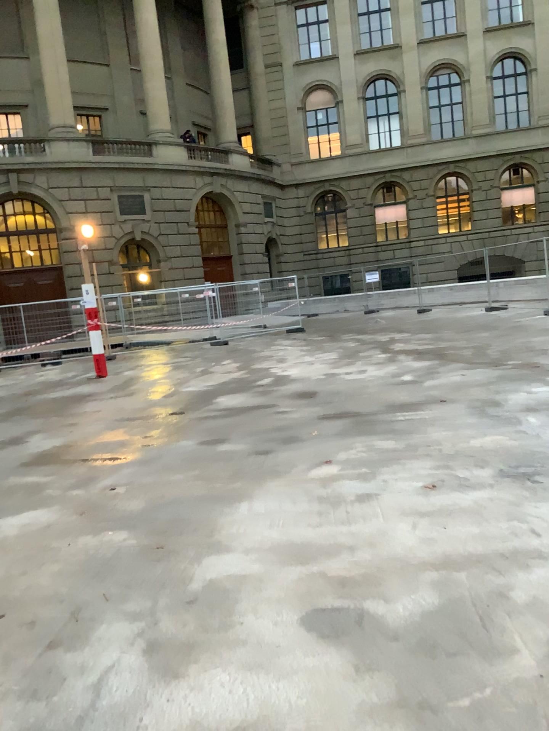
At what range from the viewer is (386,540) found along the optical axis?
2969 millimetres

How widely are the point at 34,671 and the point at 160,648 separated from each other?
452 millimetres

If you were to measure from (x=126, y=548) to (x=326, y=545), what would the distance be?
41.5 inches

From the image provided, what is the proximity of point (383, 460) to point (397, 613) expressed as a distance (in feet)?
7.02

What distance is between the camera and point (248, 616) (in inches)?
94.2

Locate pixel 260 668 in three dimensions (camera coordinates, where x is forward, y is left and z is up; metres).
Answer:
(2.07, 0.04, -1.06)

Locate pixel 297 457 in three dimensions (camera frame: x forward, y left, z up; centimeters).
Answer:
(471, -19, -77)

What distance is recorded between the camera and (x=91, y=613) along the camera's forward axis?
255 cm

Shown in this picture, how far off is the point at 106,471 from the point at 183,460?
0.61 metres

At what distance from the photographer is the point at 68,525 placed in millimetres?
3629

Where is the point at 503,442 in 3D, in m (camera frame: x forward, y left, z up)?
(4.49, -1.70, -0.63)

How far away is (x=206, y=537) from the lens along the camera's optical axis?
10.6ft

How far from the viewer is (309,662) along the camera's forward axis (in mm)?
2070

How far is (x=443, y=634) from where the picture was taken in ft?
7.03

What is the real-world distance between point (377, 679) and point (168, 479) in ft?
8.86

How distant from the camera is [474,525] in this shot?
3016mm

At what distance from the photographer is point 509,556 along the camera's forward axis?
265 centimetres
